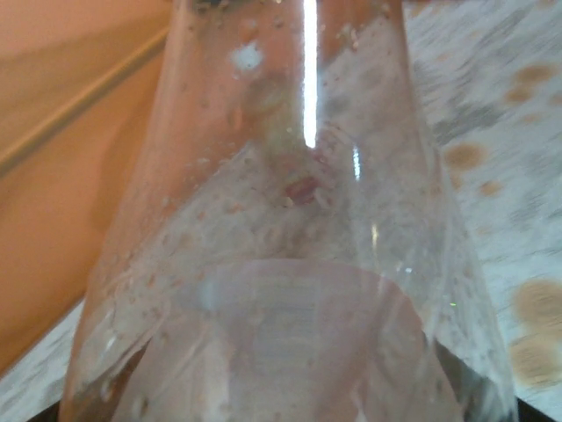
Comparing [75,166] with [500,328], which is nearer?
[500,328]

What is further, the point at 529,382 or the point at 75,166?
the point at 75,166

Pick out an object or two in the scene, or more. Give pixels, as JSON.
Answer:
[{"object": "clear plastic bottle", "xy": [291, 264]}]

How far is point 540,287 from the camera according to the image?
246 millimetres

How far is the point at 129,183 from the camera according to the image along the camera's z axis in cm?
50.7

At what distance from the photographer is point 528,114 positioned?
1.159 feet

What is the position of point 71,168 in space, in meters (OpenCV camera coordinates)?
(-0.282, -0.056, 0.457)

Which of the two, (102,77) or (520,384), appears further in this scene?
(102,77)

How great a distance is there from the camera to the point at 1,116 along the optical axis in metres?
0.40

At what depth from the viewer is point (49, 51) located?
1.324 ft

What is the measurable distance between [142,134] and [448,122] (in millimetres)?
412

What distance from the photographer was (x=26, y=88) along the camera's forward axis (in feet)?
1.32

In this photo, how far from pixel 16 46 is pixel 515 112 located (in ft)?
1.82

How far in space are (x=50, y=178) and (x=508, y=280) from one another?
520 mm

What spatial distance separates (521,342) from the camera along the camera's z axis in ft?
0.76

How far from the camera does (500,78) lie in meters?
0.40

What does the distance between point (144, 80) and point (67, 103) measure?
0.344ft

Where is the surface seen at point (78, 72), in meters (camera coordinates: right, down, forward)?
(-0.257, -0.174, 0.428)
